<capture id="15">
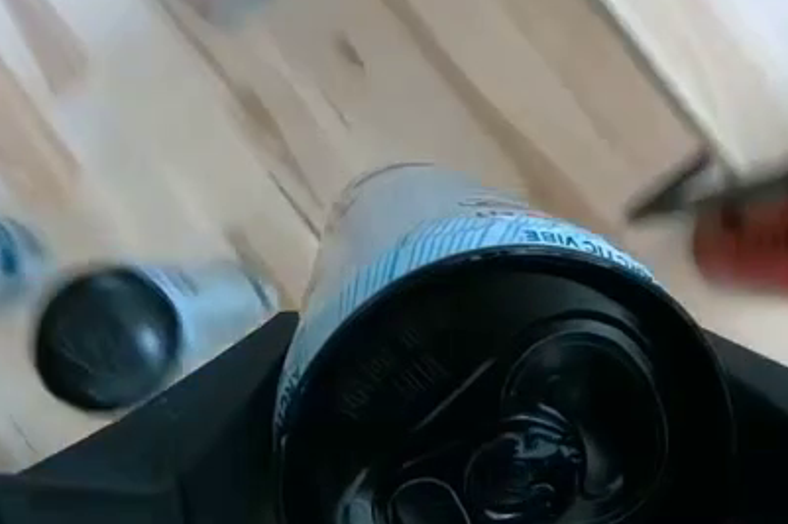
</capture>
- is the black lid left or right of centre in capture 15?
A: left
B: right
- A
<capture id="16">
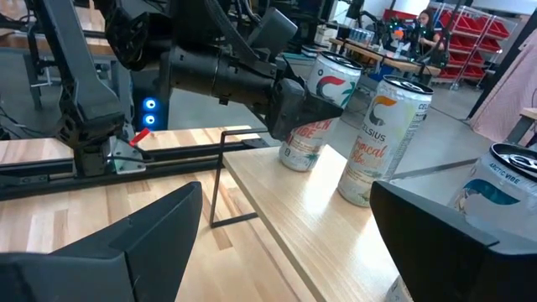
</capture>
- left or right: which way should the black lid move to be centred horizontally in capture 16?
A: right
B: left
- B
